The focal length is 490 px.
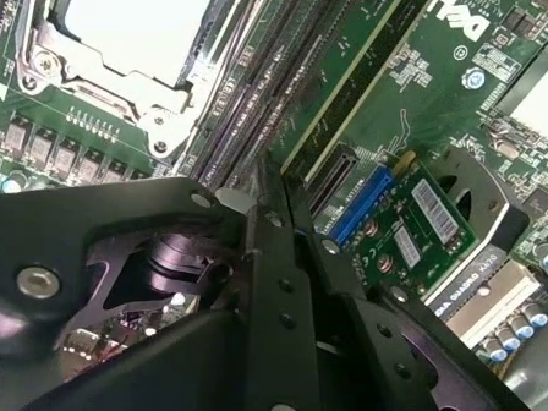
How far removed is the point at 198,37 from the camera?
17.2cm

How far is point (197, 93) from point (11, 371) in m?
0.136

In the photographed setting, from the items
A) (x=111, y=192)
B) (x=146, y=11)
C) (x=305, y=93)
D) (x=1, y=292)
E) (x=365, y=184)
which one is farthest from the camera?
(x=365, y=184)

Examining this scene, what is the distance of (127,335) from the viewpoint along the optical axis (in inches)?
9.33

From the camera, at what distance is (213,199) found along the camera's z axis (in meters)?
0.124

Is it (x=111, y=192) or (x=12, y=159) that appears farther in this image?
(x=12, y=159)

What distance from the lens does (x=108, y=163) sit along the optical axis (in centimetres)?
20.0

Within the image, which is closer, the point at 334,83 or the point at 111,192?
the point at 111,192

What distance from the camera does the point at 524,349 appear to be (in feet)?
0.839

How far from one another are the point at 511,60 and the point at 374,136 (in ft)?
0.183

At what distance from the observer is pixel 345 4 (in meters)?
0.172

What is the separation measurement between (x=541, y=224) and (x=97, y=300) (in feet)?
0.658

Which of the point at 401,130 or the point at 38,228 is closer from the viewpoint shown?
the point at 38,228

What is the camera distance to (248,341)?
7.7cm

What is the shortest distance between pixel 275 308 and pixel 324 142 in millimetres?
91

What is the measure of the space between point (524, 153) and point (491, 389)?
5.15 inches

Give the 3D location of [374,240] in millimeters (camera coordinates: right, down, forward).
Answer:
(38, 13, 188)

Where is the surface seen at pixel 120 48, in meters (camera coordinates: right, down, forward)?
(-0.055, -0.057, 0.171)

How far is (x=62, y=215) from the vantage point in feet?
0.281

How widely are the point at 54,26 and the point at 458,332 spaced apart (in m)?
0.220

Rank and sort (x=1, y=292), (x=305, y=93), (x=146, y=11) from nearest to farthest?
(x=1, y=292)
(x=146, y=11)
(x=305, y=93)

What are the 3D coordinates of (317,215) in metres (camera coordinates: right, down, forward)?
(0.019, 0.005, 0.215)

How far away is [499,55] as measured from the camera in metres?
0.185
